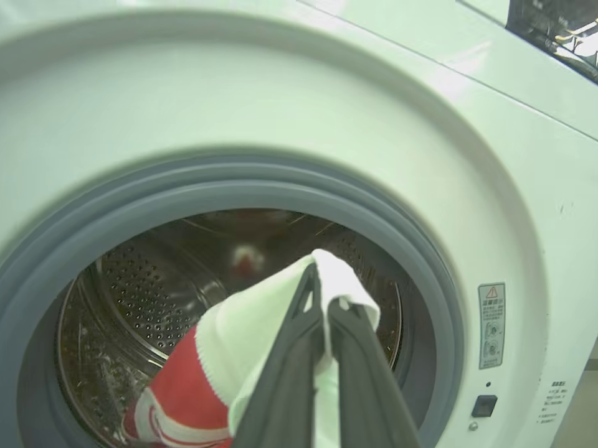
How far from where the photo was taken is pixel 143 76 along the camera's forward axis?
0.160 m

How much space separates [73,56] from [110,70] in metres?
0.016

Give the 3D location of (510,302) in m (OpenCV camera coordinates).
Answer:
(0.160, 0.059, 0.207)

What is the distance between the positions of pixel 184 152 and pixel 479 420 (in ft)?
0.996

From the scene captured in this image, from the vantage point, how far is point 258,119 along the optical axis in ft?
0.548

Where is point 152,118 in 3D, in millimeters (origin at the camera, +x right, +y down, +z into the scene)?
(-73, -53, 162)

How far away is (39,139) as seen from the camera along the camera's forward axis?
0.155 m

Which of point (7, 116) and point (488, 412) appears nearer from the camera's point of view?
point (7, 116)

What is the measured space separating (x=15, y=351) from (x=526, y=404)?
35.4cm

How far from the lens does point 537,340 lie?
0.212 metres

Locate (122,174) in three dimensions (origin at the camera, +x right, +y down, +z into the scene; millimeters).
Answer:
(-90, -25, 165)

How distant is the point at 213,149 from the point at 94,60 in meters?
0.068

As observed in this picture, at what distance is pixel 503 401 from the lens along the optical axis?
0.745 ft

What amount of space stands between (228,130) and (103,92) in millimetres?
61

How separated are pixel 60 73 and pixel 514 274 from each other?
29.7 centimetres

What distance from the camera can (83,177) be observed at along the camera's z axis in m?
0.165

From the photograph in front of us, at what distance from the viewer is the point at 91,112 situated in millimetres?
159

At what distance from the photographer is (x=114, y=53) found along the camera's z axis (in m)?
0.157

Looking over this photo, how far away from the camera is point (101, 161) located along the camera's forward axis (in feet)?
0.536
